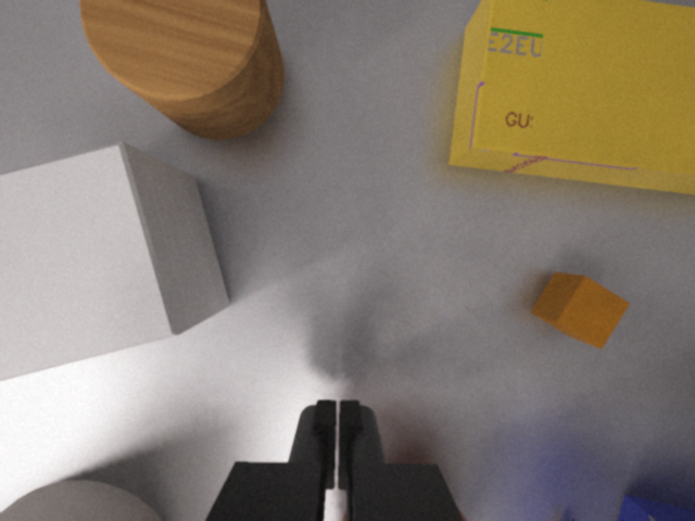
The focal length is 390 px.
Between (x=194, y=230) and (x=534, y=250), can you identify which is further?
(x=534, y=250)

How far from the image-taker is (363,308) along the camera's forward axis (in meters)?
0.174

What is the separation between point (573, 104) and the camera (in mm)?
141

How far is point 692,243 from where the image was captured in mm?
177

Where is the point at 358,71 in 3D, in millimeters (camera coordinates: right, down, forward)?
(5, -83, 170)

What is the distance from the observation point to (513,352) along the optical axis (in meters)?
0.177

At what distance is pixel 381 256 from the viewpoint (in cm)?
17.4

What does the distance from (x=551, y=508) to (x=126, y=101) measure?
26.3cm

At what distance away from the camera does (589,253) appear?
0.176 metres

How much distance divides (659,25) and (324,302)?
164 mm

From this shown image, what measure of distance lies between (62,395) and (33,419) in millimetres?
17

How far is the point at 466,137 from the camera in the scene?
15.1 cm

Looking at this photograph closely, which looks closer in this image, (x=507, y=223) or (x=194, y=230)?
(x=194, y=230)

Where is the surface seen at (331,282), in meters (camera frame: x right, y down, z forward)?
(-0.007, 0.010, 0.173)

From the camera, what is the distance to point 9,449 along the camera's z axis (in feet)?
0.567

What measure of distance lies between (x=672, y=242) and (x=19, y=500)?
1.009ft
